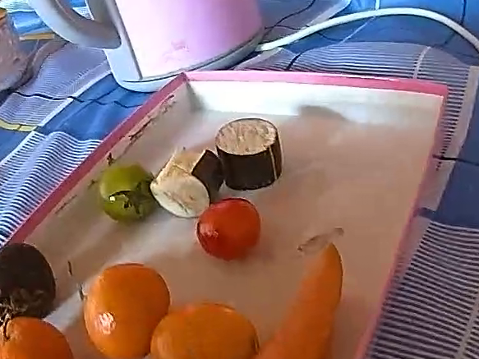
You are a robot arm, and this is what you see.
1. I'd like to know the distance between the green tomato @ 126,185 and the red tomato @ 231,225.
6.7 centimetres.
2. Could you tell me the width of the red tomato @ 231,225?
2.9 centimetres.
3. From the camera, how far is the green tomato @ 126,185?
25.0 centimetres.
